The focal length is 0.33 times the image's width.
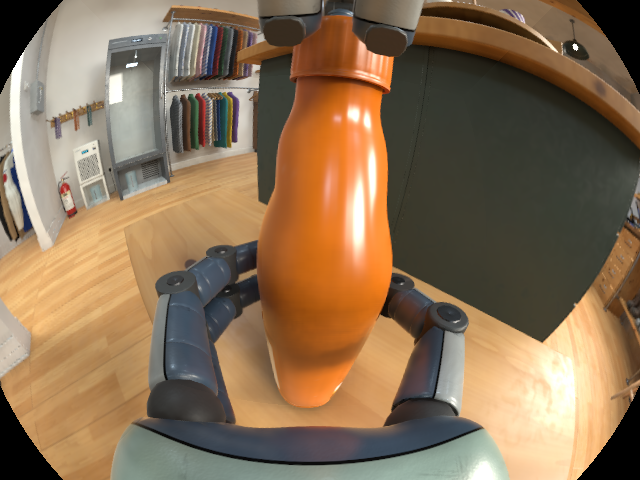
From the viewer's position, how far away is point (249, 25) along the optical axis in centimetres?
183.7

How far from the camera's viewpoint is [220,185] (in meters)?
1.86

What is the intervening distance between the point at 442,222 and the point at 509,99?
263 mm

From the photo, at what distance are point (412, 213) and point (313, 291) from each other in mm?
379

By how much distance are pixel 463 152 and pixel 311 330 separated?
368mm

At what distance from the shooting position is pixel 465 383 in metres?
0.17

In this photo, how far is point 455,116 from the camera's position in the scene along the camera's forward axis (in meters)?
0.26

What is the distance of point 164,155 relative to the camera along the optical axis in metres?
1.75

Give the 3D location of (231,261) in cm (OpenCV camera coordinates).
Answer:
(-4.3, 1.0, 9.7)

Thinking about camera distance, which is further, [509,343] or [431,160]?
[431,160]

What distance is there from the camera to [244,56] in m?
0.41

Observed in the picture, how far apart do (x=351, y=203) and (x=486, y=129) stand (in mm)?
355

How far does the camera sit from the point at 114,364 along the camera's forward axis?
0.41 m

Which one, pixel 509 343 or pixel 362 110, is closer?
pixel 362 110

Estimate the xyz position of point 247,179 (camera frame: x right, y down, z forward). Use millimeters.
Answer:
(-748, -624, 2039)

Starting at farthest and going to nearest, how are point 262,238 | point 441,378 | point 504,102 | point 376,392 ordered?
point 504,102 → point 376,392 → point 262,238 → point 441,378

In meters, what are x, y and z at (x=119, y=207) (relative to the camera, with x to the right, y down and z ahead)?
(-1.956, -0.317, 1.391)

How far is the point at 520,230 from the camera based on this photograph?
0.25m

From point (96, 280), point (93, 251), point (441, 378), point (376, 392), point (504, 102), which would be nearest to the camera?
point (441, 378)

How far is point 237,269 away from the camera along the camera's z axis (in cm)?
10.2

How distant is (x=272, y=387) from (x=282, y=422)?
38 millimetres

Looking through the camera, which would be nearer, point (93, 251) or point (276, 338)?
point (276, 338)

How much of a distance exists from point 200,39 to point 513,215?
10.088 feet
